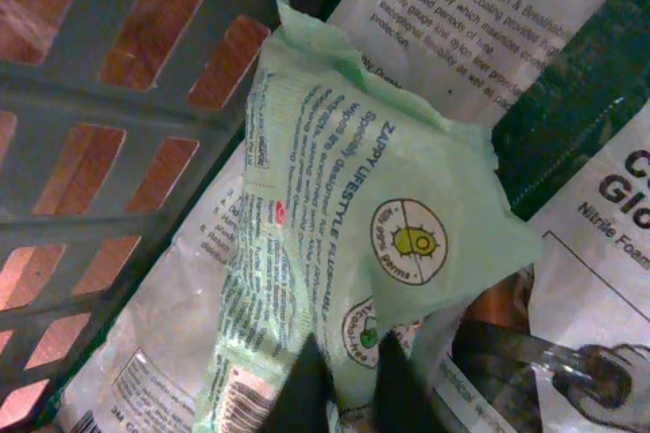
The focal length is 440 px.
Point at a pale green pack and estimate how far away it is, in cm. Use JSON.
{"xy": [380, 231], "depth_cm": 8.1}
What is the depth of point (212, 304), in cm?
13.2
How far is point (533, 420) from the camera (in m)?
0.10
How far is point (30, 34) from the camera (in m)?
0.07
